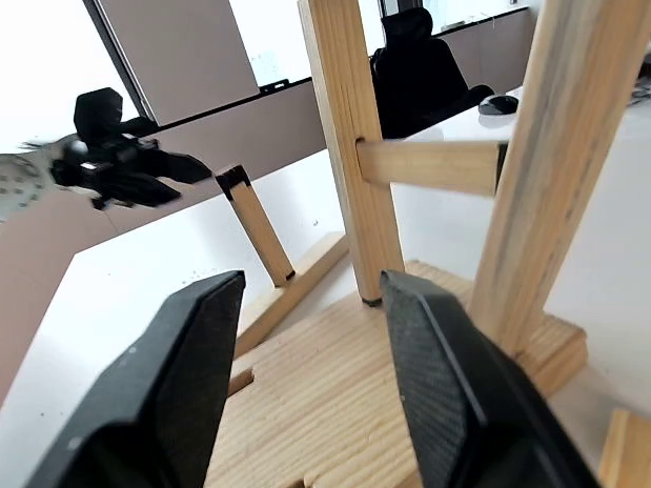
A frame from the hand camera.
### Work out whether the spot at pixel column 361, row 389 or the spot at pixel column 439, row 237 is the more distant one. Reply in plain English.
That's the spot at pixel column 439, row 237.

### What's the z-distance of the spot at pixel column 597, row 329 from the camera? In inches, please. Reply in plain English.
About 7.7 inches from the camera.

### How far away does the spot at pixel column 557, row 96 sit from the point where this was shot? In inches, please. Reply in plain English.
It's about 4.0 inches away.

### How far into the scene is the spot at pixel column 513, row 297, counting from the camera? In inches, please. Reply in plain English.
Approximately 5.5 inches.

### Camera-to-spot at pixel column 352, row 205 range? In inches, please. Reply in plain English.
I'd estimate 9.1 inches.

